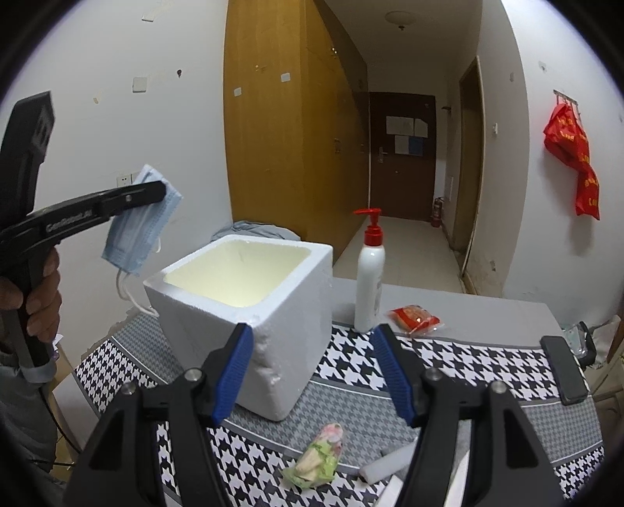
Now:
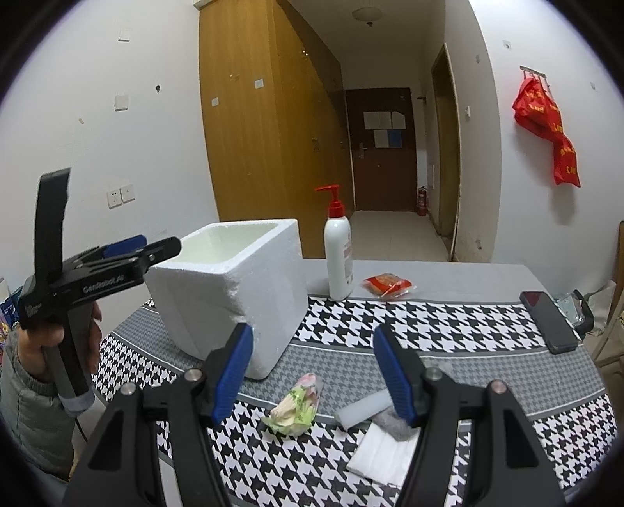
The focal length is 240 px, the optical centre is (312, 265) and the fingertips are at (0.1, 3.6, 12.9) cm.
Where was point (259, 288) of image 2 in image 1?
[290, 334]
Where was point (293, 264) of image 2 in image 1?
[324, 297]
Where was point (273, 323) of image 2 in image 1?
[298, 366]
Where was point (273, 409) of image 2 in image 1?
[295, 462]
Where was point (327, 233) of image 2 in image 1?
[362, 261]
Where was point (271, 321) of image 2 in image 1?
[296, 364]
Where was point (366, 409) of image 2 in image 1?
[392, 465]
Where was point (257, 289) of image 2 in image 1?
[288, 335]
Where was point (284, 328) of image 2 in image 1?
[307, 367]
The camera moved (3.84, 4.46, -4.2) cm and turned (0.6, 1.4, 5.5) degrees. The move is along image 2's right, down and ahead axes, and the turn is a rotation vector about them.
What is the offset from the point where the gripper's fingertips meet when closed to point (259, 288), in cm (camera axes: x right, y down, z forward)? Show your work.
In image 1: (290, 334)
Lens distortion: small
Corrected for the turn = (290, 334) rotated by (-0.6, -1.4, -5.5) degrees = (291, 339)
Parallax in y = 339 - 288 = 51 px
Pixels from centre = 339 - 265 = 74 px
Depth = (focal length * move down - pixels from centre * move ahead) / parallax = (240 * 4.46 - 74 * (-4.2)) / 51 = (1070.4 - (-310.8)) / 51 = 1381.2 / 51 = 27.1 cm
Right of the camera: about -6.1 cm
Down from the camera: about 2.7 cm
Offset = (right, down, depth) - fingertips = (-6.1, 2.7, 27.1) - (0.1, 3.6, 12.9) = (-6.2, -0.9, 14.2) cm
Between the fingers? no
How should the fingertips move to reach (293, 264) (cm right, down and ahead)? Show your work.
In image 1: (324, 297)
Lens distortion: small
Corrected for the turn = (324, 297) rotated by (-0.6, -1.4, -5.5) degrees = (321, 299)
Parallax in y = 299 - 264 = 35 px
Pixels from centre = 299 - 265 = 34 px
Depth = (focal length * move down - pixels from centre * move ahead) / parallax = (240 * 4.46 - 34 * (-4.2)) / 35 = (1070.4 - (-142.8)) / 35 = 1213.2 / 35 = 34.7 cm
Right of the camera = (x - centre x) * depth / focal length = (293 - 312) * 34.7 / 240 = -2.7 cm
Down from the camera = (y - centre y) * depth / focal length = (264 - 265) * 34.7 / 240 = -0.1 cm
Offset = (right, down, depth) - fingertips = (-2.7, -0.1, 34.7) - (0.1, 3.6, 12.9) = (-2.8, -3.7, 21.8) cm
Between the fingers? no
